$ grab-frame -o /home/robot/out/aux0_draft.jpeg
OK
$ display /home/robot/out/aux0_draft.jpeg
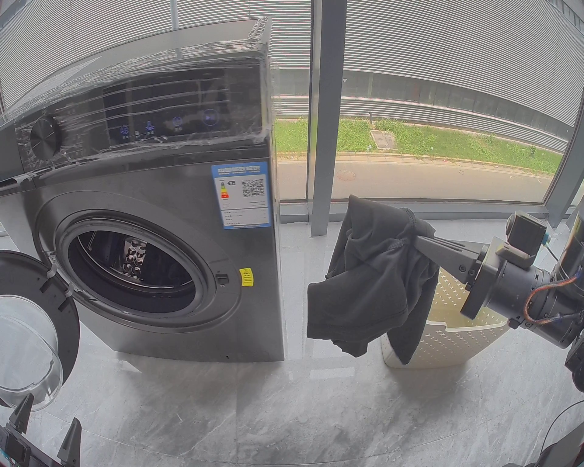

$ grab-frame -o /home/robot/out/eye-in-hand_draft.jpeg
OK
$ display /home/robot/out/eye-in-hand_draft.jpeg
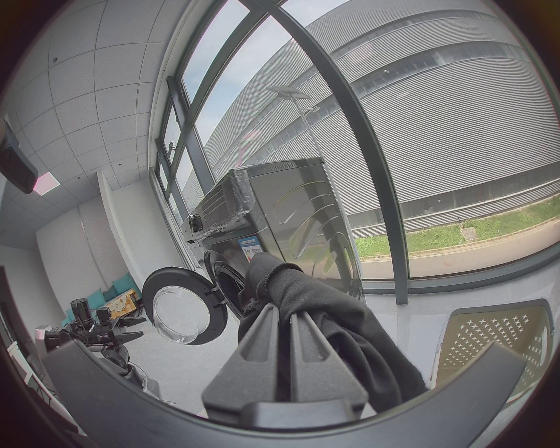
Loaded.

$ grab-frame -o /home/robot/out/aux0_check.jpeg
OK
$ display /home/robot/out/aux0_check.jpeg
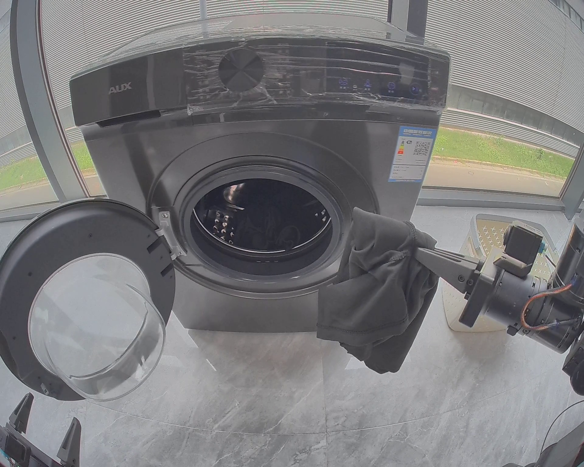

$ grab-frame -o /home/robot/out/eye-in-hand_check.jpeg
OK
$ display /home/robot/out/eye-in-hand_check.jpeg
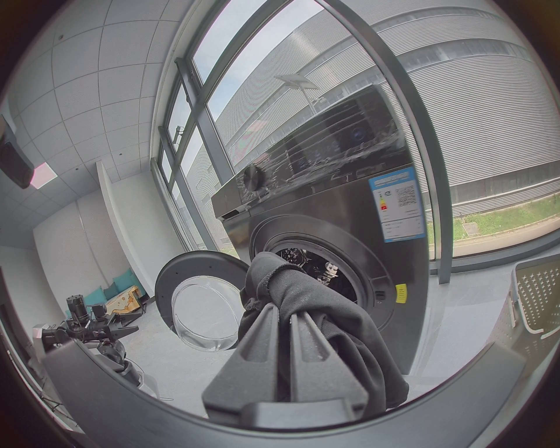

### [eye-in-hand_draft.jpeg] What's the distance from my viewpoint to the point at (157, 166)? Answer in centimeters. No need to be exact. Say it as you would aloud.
three hundred five centimetres

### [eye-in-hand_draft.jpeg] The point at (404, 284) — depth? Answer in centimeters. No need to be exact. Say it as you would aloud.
fifty-nine centimetres

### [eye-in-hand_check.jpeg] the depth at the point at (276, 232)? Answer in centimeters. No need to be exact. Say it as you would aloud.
forty centimetres

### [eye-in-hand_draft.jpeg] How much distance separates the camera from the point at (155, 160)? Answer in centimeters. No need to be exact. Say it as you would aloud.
two hundred ninety-three centimetres

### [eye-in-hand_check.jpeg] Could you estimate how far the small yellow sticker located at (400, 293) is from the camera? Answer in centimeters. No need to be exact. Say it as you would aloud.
twenty-three centimetres

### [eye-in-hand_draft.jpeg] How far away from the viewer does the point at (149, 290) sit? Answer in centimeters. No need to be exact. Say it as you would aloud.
fifty-six centimetres

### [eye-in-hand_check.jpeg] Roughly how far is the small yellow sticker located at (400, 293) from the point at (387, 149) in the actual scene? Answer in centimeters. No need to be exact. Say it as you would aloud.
twenty-seven centimetres

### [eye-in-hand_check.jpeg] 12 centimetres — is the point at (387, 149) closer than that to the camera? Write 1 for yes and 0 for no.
0

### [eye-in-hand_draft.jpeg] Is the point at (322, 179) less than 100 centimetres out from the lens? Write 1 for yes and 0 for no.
1

